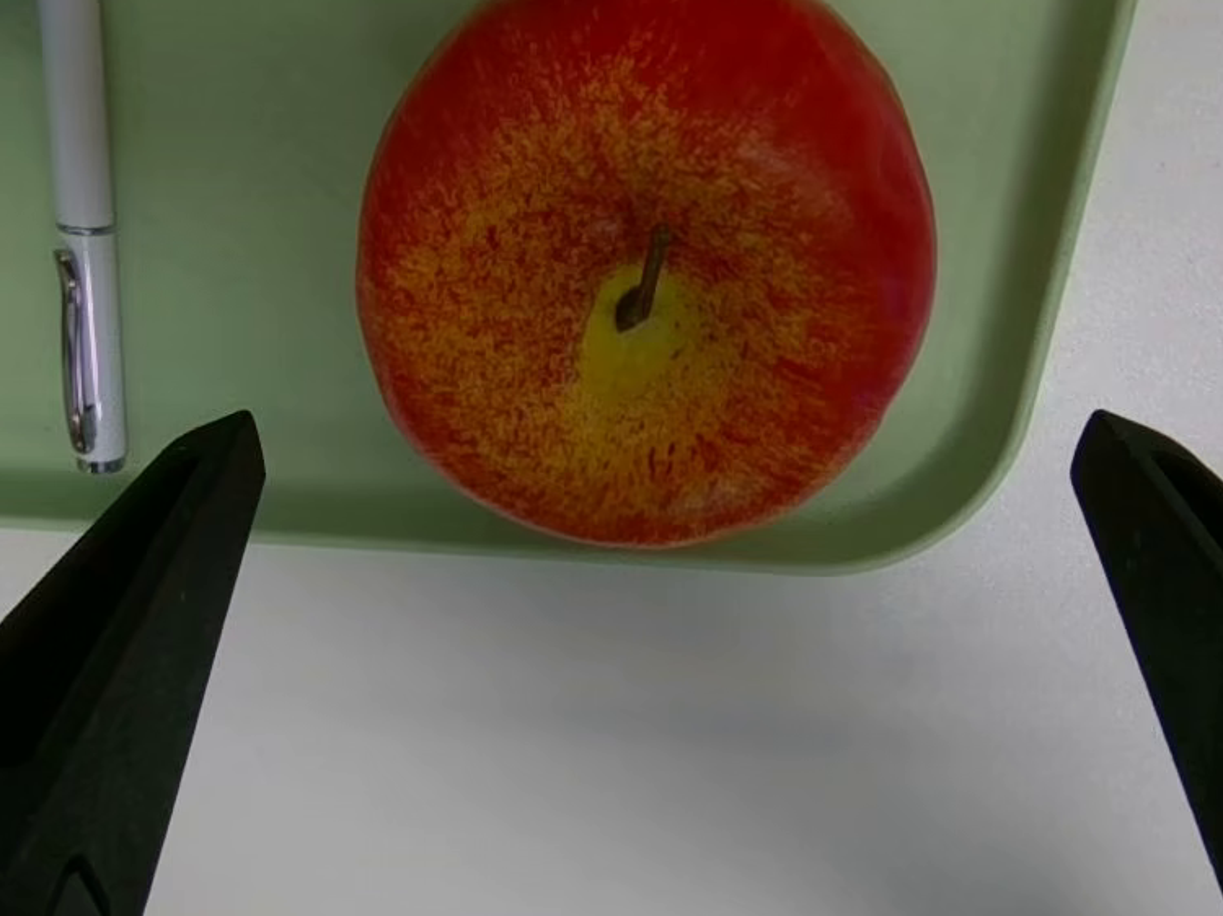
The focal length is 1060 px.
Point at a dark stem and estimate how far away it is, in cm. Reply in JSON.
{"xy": [633, 308], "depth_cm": 13.4}
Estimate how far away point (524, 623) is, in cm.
22.7
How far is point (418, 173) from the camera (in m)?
0.129
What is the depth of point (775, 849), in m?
0.255
